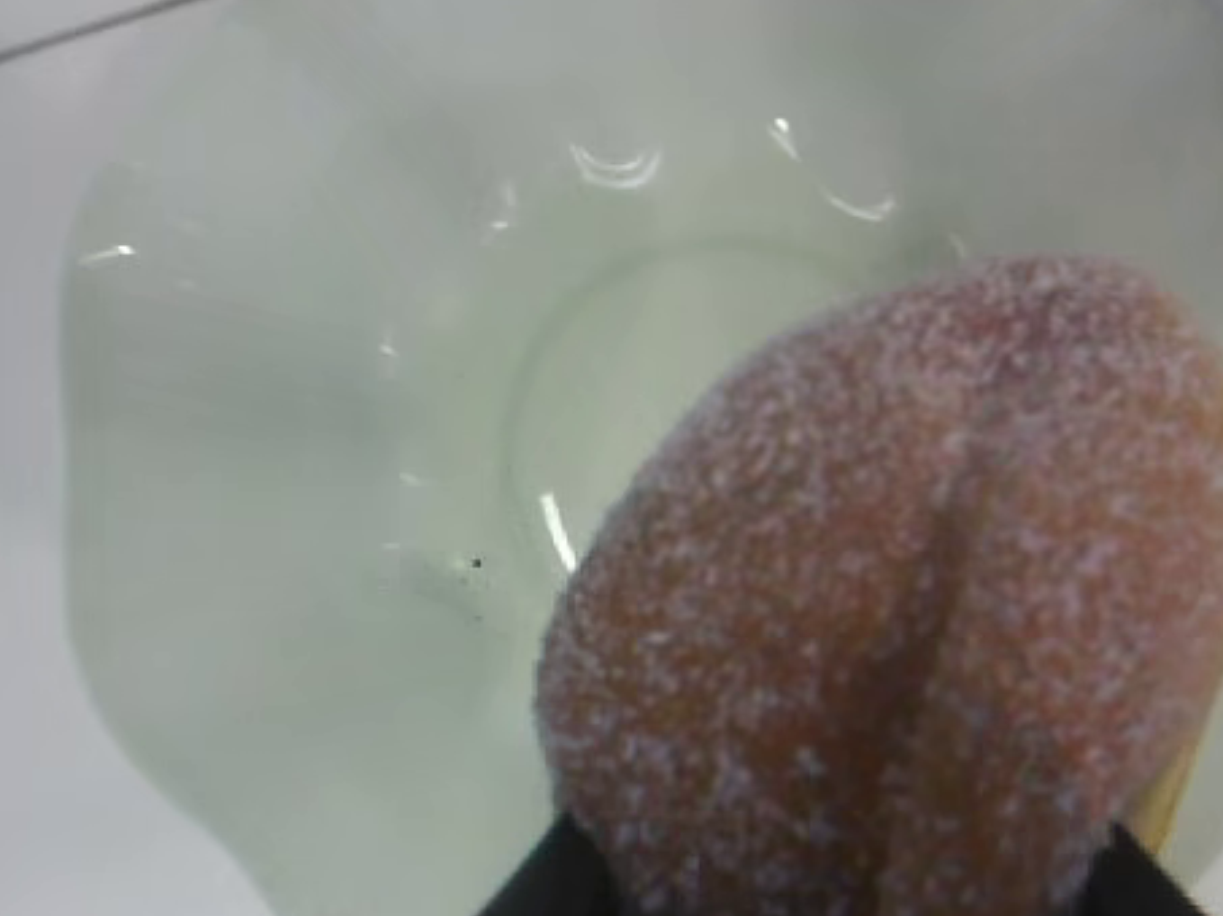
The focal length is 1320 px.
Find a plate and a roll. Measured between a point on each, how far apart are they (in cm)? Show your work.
Plate: pixel (271, 485), depth ≈ 24.9 cm
Roll: pixel (943, 649), depth ≈ 9.7 cm
Offset in the image plane ≈ 11.2 cm
Depth offset = 24.9 − 9.7 = 15.2 cm
Total distance = √(offset in the image plane² + depth offset²) = √(11.2² + 15.2²) = 18.9 cm
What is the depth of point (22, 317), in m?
0.282
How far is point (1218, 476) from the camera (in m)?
0.110
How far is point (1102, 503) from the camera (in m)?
0.103
